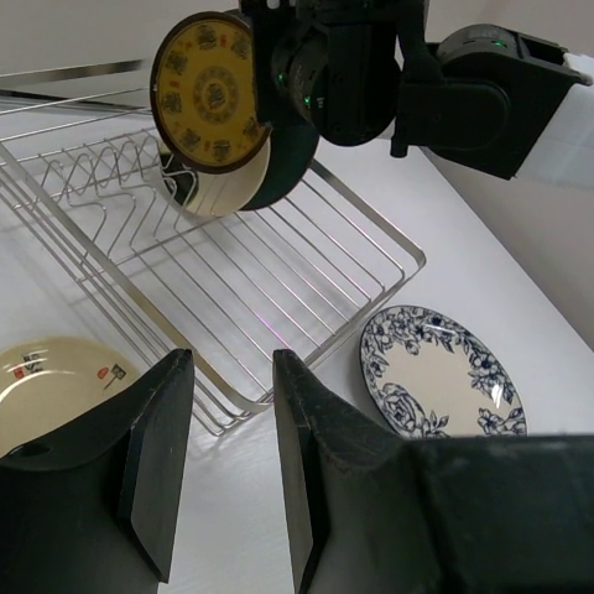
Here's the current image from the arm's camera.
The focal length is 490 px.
(1) Is the small cream plate at pixel (43, 383) leftwards compared to the claw?
Solution: yes
(2) Determine the left-right offset of the yellow patterned plate at pixel (203, 71) from the fingertips. In mm, please.
Solution: left 38 mm
(3) How far is the small cream plate at pixel (43, 383) beyond where the jaws currently end, along the gripper axis, in mm?
Solution: 118 mm
